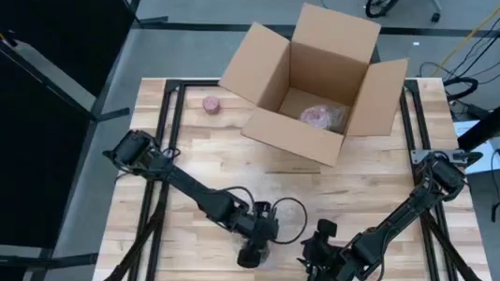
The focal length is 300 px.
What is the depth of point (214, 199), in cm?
73.2
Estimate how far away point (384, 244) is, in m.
0.67
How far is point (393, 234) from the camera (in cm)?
66.4
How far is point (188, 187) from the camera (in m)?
0.69
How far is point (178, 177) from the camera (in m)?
0.68
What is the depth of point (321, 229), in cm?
83.0
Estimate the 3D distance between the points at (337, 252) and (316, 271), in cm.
9.1
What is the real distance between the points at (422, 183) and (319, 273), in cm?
37.0
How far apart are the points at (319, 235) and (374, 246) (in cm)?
18.7
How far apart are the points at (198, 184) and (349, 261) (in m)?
0.40
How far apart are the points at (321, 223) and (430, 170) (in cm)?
32.9
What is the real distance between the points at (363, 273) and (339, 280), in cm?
7.2
